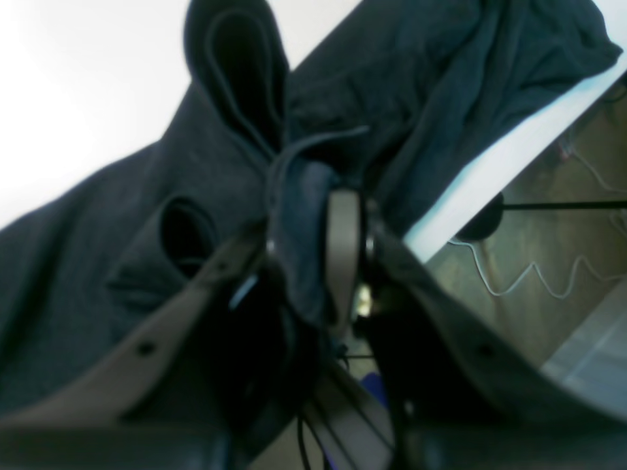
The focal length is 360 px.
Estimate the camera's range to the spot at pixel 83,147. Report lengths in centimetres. Somewhere near 18.1 centimetres.
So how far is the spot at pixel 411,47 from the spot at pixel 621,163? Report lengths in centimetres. Estimated: 198.3 centimetres.
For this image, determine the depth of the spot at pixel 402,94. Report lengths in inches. It's 8.5 inches away.
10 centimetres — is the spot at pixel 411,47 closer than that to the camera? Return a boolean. false
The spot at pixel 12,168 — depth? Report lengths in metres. The camera is 0.173 metres from the spot at pixel 12,168.
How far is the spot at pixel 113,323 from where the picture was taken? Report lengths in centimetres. 15.8 centimetres from the camera.
